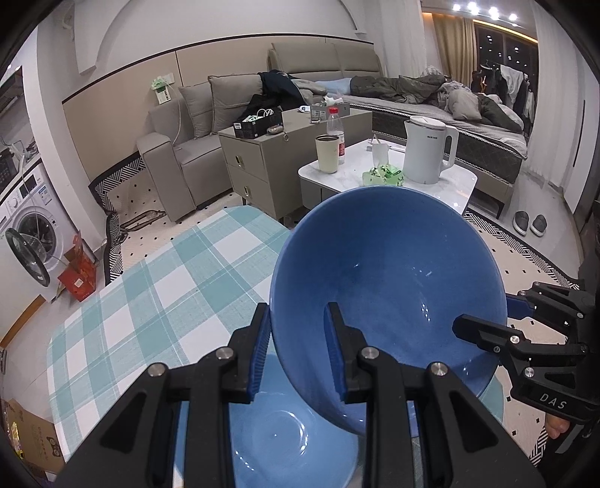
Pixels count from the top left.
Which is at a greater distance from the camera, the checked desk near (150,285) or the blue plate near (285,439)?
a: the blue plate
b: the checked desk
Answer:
b
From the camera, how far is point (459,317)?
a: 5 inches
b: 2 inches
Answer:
a
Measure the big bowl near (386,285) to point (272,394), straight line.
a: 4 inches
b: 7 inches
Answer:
b
